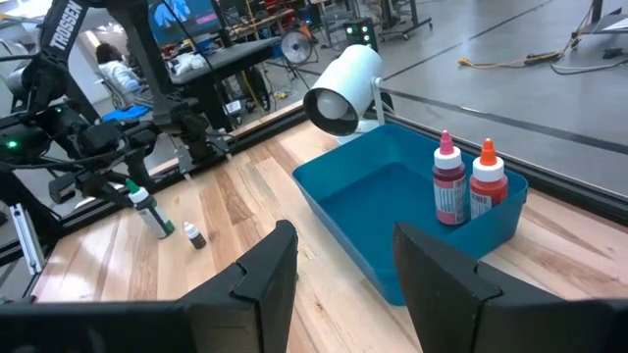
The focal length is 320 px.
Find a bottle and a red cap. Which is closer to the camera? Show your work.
Bottle: pixel (447, 173), depth: about 35.2 cm
Red cap: pixel (487, 156), depth: about 31.1 cm
Comparison: 31.1 < 35.2
Closer: red cap
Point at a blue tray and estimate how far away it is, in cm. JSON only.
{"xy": [365, 182], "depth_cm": 52.6}
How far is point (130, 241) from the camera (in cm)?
59.6
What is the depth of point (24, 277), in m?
0.599
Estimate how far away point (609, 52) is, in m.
2.628
